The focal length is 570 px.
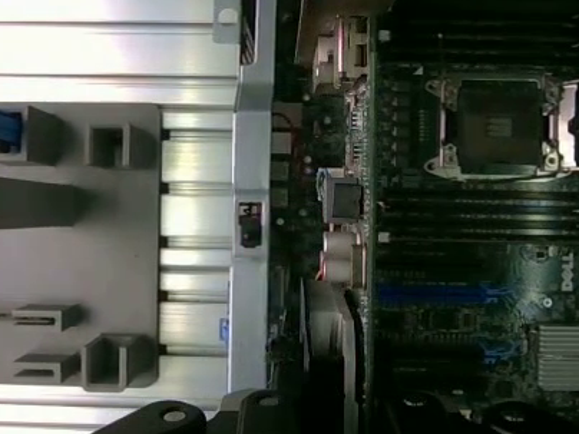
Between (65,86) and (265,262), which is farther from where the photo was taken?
(65,86)

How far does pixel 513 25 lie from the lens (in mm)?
384

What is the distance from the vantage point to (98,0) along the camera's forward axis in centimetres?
41.9

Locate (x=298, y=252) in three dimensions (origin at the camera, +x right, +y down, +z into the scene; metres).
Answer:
(0.007, 0.025, 0.396)

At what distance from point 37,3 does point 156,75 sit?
108 millimetres

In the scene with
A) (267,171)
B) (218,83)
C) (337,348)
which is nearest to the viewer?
(337,348)

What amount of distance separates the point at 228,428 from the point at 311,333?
0.119 ft

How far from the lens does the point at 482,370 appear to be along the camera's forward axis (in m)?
0.39

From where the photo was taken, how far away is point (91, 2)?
1.374 feet

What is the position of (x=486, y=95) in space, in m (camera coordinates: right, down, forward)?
(0.137, -0.085, 0.387)

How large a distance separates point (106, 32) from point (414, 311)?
30.4 centimetres

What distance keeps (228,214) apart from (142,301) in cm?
8.9

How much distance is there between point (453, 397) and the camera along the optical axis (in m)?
0.39

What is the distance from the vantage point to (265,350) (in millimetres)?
248

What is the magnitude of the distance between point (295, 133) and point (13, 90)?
0.22 m

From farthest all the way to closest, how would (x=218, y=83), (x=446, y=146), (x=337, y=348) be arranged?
(x=218, y=83) → (x=446, y=146) → (x=337, y=348)

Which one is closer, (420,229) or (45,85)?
(420,229)

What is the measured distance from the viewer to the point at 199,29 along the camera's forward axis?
0.41 m

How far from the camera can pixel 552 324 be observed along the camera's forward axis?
15.26 inches

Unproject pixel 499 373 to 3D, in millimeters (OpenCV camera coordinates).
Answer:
(146, 108, 392)

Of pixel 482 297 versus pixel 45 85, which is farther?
pixel 45 85

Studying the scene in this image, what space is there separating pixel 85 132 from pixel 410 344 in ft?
0.92

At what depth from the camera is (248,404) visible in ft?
0.36
